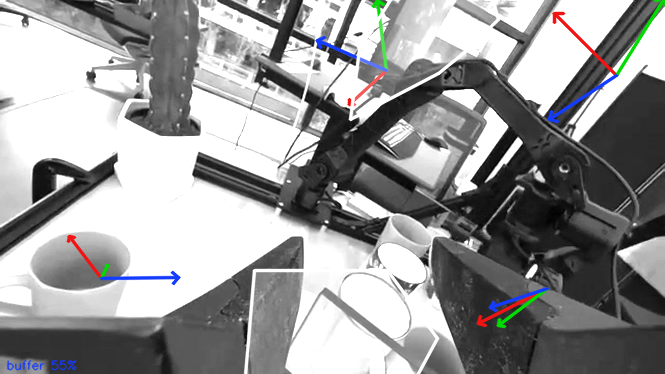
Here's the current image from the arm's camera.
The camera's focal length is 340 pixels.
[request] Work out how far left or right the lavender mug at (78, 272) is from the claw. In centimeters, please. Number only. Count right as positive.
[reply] -30.4
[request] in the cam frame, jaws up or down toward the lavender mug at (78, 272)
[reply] down
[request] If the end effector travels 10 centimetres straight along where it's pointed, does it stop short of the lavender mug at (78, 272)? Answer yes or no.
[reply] Yes.
